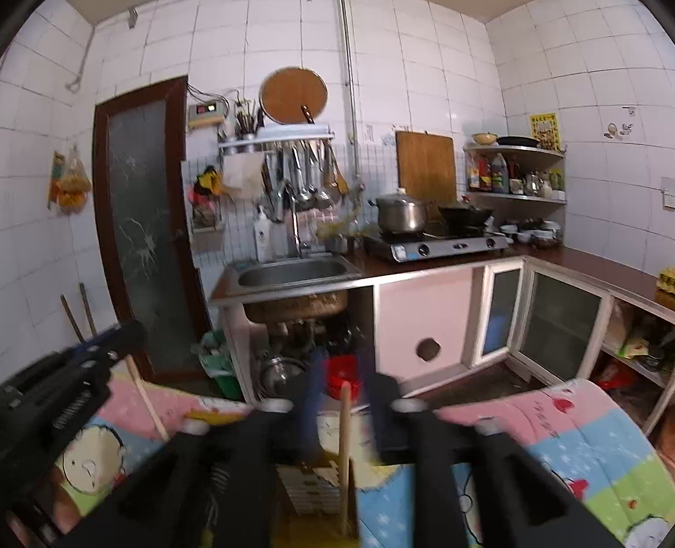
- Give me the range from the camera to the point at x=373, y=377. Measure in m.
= 0.10
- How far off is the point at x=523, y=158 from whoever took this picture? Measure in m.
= 1.43
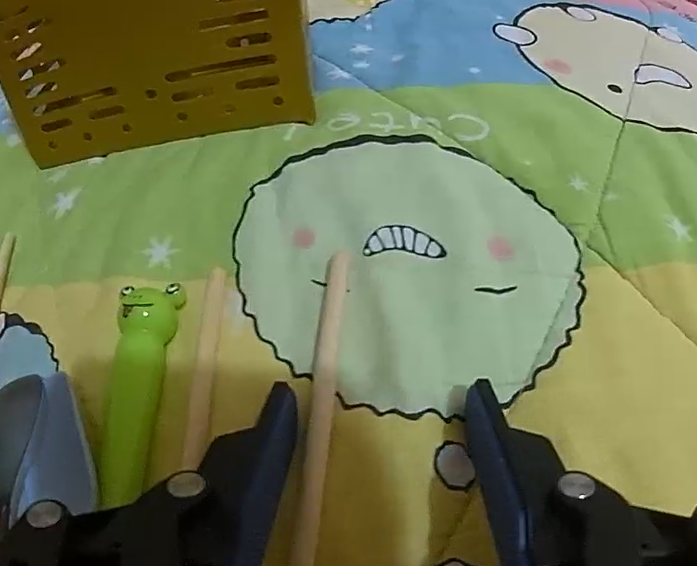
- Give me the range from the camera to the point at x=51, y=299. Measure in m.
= 0.16
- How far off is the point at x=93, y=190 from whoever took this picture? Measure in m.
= 0.19
